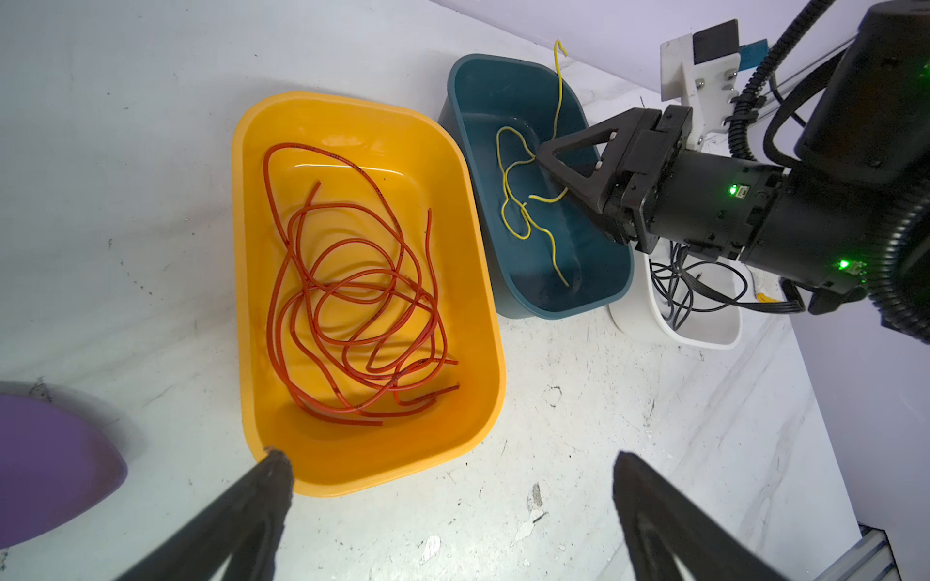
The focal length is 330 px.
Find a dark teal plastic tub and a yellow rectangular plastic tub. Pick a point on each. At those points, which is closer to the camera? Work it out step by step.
Dark teal plastic tub: pixel (502, 91), depth: about 35.6 cm
Yellow rectangular plastic tub: pixel (344, 458), depth: about 20.5 cm
Depths: 20.5 < 35.6
Answer: yellow rectangular plastic tub
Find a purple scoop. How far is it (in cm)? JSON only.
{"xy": [75, 473], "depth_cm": 17.6}
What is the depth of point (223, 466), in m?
0.212
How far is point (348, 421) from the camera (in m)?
0.240
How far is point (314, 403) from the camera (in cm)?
21.7
